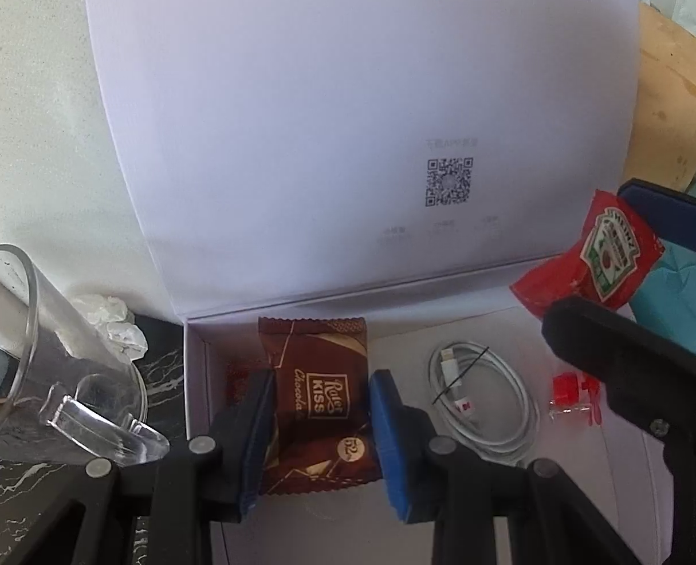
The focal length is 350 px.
- more distant of the surface at (416, 425) / the surface at (504, 175): The surface at (504, 175)
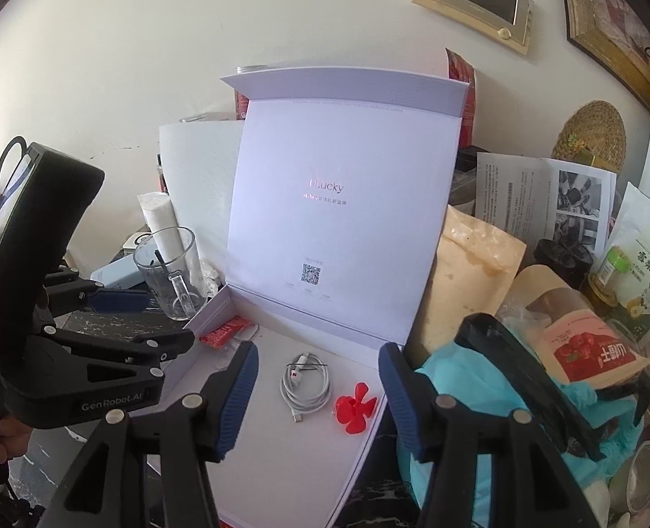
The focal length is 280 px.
- more distant of the surface at (407, 149) / the surface at (205, 373): The surface at (205, 373)
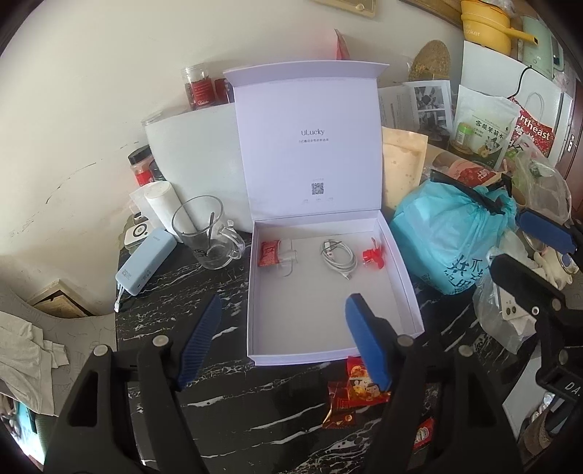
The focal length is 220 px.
- more distant of the surface at (97, 242) / the surface at (174, 366): The surface at (97, 242)
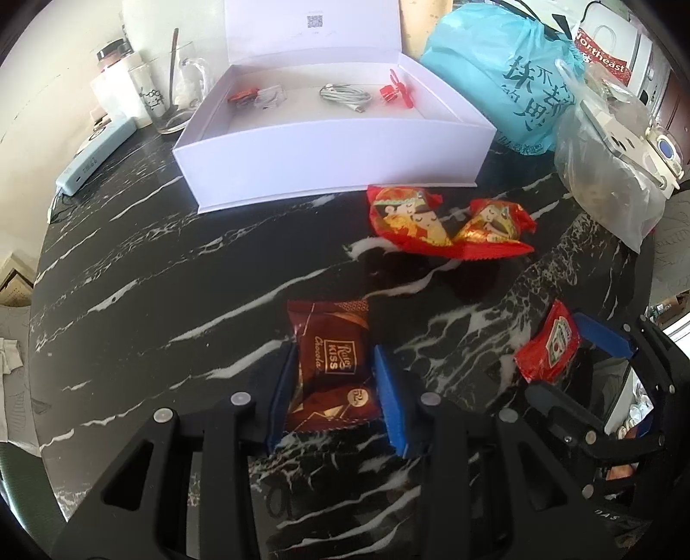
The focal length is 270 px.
- more distant of the surface at (199, 420) / the surface at (359, 503): The surface at (359, 503)
